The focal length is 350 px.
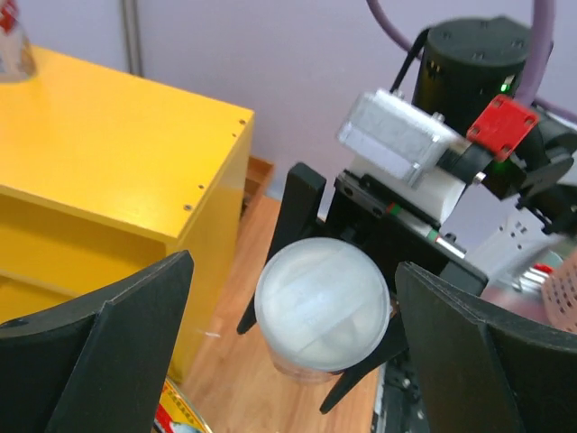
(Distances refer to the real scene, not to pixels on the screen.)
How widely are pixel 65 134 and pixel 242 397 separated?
1.435 ft

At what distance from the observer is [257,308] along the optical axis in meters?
0.17

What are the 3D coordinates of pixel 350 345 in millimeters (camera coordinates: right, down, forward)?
(26, 58, 163)

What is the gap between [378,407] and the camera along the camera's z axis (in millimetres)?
578

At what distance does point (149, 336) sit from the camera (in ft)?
0.35

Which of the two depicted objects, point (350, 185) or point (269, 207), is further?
point (269, 207)

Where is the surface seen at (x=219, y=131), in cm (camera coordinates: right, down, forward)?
(-8.9, -10.6, 42.1)

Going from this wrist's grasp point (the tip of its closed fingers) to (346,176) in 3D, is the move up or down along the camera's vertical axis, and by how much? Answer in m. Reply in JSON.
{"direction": "up", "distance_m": 0.043}

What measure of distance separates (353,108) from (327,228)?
0.10 m

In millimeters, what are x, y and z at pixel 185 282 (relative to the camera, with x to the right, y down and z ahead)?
(-44, 25, 141)

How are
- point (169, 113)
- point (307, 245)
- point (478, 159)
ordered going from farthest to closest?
point (169, 113) → point (307, 245) → point (478, 159)

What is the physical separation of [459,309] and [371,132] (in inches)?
3.08

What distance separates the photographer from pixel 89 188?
318 millimetres

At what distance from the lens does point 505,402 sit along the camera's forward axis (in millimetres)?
73

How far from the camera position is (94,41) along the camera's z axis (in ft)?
2.27

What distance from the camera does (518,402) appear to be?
6.9cm

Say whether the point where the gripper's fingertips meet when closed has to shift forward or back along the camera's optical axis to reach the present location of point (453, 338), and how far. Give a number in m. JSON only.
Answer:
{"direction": "back", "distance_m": 0.053}

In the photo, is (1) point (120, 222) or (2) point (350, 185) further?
(1) point (120, 222)

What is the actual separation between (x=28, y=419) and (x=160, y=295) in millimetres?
53

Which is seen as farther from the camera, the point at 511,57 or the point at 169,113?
the point at 169,113

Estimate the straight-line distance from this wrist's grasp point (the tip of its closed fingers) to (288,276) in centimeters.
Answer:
2.9

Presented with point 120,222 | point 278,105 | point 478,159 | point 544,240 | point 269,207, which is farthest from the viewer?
point 269,207

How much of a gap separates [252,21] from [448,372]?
74.1 cm

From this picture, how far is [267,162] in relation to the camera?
889 mm

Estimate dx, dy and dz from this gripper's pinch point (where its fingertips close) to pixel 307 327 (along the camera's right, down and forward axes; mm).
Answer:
(7, 32, 15)

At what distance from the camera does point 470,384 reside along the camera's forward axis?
87 mm

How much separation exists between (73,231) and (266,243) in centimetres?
38.9
